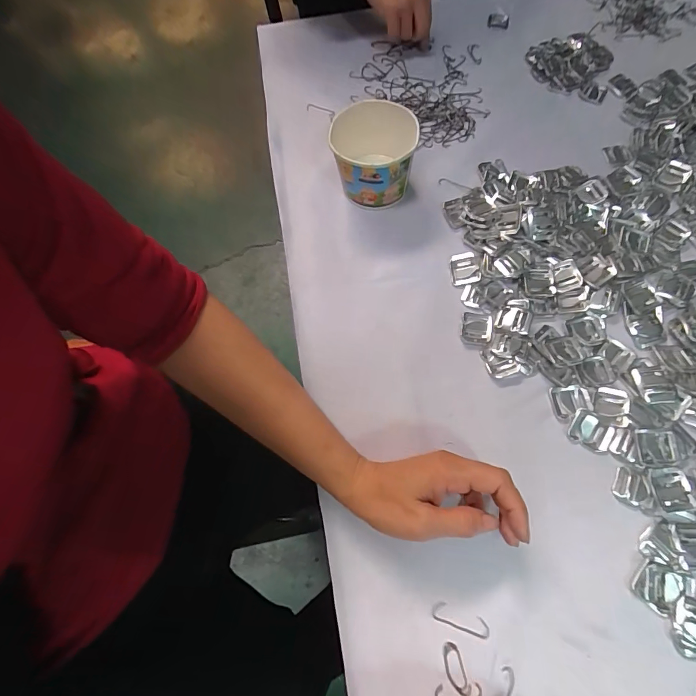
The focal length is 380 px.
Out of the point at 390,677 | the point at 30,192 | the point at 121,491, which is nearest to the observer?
the point at 30,192

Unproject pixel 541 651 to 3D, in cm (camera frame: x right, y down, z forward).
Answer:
(14.4, 22.3, 27.8)

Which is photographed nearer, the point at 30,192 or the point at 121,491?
the point at 30,192

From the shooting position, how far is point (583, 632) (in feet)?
0.915

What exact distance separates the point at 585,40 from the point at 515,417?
579 mm

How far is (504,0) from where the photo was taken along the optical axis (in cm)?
59.8

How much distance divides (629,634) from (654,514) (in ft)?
0.296

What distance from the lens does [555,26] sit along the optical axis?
0.555 meters

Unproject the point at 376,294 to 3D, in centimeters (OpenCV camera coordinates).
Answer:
(3.2, -5.8, 40.3)

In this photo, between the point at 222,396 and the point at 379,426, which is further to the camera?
the point at 379,426

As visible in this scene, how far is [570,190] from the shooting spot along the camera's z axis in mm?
410

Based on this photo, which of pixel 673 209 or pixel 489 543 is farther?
pixel 673 209

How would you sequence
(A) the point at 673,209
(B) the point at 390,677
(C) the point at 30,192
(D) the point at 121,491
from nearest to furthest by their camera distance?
(C) the point at 30,192 < (B) the point at 390,677 < (D) the point at 121,491 < (A) the point at 673,209

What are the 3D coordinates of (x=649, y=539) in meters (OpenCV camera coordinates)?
(0.244, 0.154, 0.293)

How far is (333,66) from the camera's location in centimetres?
55.3

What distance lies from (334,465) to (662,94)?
2.032 feet

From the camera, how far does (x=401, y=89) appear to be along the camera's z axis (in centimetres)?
50.4

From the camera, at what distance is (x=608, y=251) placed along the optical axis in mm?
379

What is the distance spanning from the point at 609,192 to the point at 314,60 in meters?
0.473

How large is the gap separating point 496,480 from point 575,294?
0.224 metres

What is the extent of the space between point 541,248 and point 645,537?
27.9 centimetres

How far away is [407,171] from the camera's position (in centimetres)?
39.6

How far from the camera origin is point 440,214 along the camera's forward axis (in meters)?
0.426
